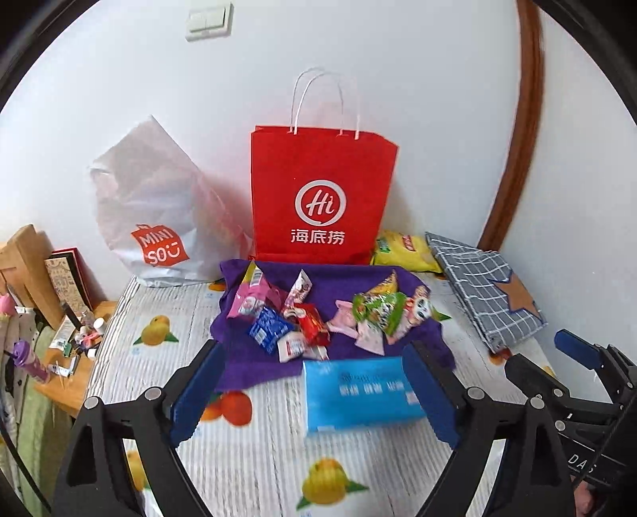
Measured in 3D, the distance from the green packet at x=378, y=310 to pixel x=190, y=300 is 32.2 cm.
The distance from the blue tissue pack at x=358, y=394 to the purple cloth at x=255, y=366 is 13.0 cm.
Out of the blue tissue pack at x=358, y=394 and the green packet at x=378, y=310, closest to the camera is the blue tissue pack.
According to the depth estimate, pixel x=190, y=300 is 40.1 cm from the camera.
